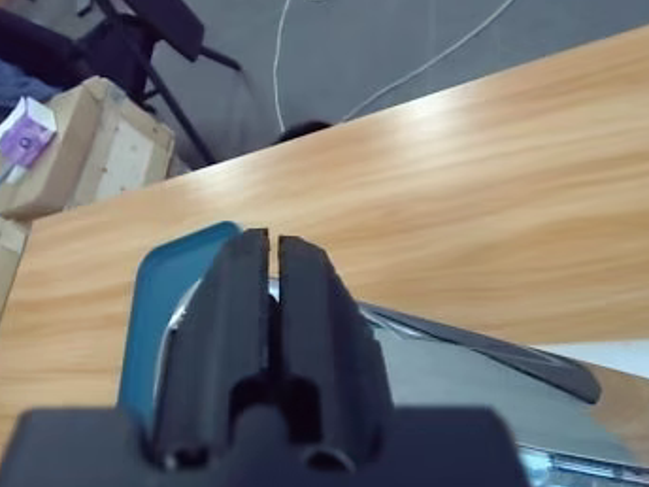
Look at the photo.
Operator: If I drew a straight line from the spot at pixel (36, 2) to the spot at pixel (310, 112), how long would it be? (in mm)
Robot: Best guess: 3142 millimetres.
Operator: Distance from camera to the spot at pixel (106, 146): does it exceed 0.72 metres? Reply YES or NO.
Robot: YES
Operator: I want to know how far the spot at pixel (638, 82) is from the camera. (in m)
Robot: 0.466 metres or so.
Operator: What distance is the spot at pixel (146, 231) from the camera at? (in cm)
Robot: About 73.6 centimetres from the camera.
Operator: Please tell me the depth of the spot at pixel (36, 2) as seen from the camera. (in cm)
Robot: I'd estimate 390.8 centimetres.
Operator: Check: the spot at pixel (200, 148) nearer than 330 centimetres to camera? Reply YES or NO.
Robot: YES
